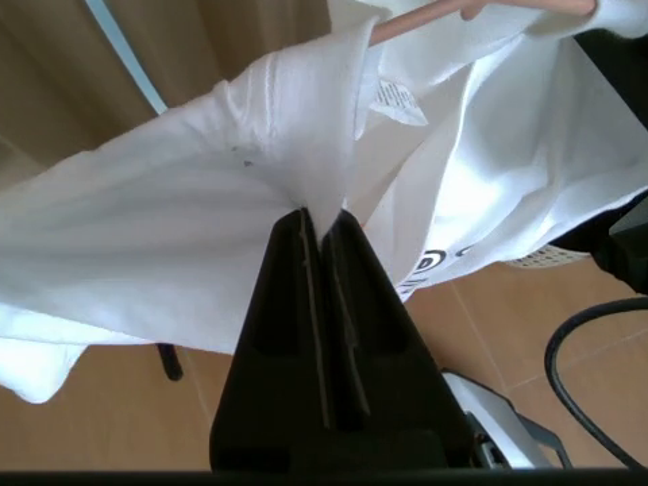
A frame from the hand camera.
From where this photo was taken, how far away is point [130, 431] (meters)?
1.22 meters.
What depth does the camera see point [154, 454] at (meters)?
About 1.20 meters.
need distance point [50, 423] to point [130, 431]
In meters, please.
Best guess: 0.25 meters.
farther from camera: point [633, 321] or point [27, 164]?
Point [633, 321] is further.
